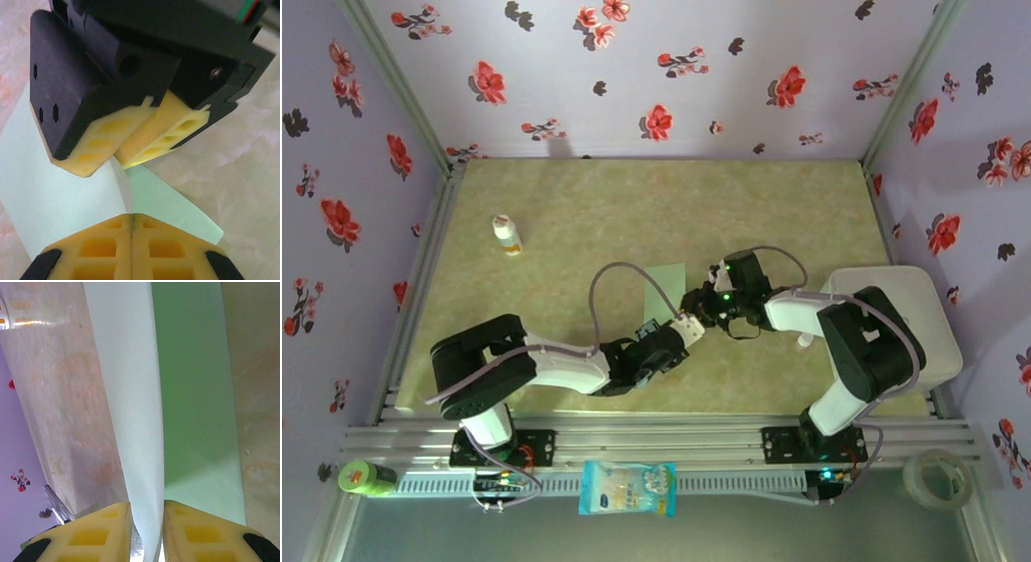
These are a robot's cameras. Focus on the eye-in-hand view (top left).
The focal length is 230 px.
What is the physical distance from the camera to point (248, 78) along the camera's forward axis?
7.8 centimetres

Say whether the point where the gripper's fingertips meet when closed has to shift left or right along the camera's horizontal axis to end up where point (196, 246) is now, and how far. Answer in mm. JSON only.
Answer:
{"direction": "right", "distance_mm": 19}

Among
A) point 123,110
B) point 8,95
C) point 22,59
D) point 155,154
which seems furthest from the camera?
point 22,59

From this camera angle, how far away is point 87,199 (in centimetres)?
15.4

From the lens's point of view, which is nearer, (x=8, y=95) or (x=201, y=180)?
(x=201, y=180)

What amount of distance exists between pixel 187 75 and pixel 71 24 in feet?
0.139

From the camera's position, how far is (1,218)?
0.607 feet

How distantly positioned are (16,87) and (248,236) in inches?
10.62

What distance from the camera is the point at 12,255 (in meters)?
0.166

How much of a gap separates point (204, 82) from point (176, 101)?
0.014 meters

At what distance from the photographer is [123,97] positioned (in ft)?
0.190

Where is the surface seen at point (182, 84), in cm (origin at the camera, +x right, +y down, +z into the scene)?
(1.5, -2.0, 8.5)

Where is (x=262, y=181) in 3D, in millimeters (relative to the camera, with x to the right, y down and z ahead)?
(66, 23, 126)

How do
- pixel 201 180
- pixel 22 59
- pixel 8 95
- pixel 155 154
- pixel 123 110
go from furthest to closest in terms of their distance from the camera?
pixel 22 59 > pixel 8 95 > pixel 201 180 > pixel 155 154 > pixel 123 110

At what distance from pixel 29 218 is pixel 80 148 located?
13.2 centimetres

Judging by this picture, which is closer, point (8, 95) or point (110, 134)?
point (110, 134)

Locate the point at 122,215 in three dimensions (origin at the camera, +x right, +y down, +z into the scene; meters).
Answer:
(-0.007, 0.029, 0.087)

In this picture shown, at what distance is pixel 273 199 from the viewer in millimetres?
121

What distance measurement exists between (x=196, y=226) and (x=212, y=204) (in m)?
0.015

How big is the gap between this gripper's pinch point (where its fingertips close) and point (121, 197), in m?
0.056

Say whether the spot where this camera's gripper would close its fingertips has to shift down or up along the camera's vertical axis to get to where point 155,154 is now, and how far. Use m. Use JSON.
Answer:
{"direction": "up", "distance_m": 0.023}

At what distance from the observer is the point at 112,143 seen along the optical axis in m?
0.080

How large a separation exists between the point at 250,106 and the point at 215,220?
2.91 inches

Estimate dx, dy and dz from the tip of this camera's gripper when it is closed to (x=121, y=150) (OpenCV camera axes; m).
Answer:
(-0.006, -0.024, 0.017)

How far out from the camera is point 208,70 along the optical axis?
0.253 ft

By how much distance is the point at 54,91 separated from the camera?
0.065 metres
